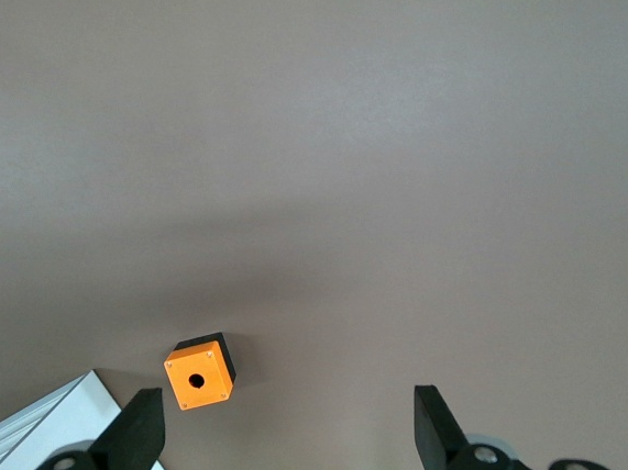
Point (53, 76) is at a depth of 57.2 centimeters.
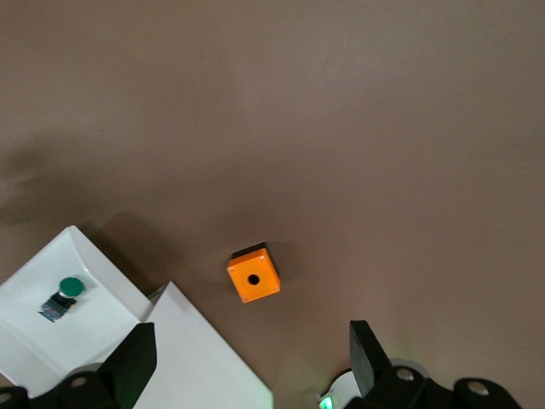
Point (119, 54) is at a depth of 55.0 centimeters.
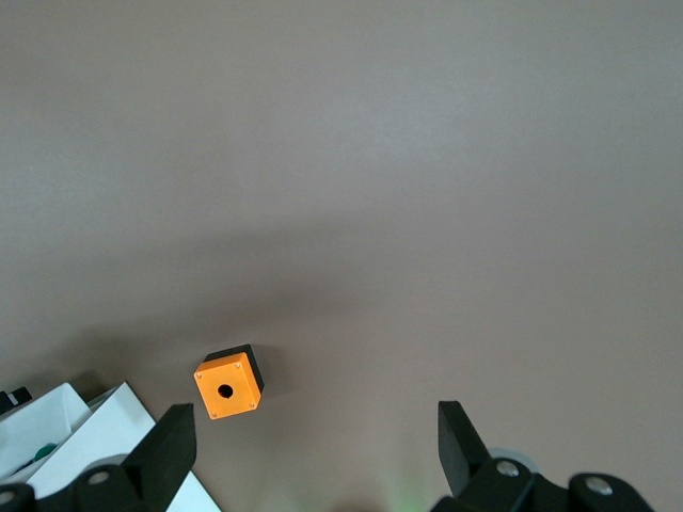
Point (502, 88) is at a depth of 56.1 centimeters.
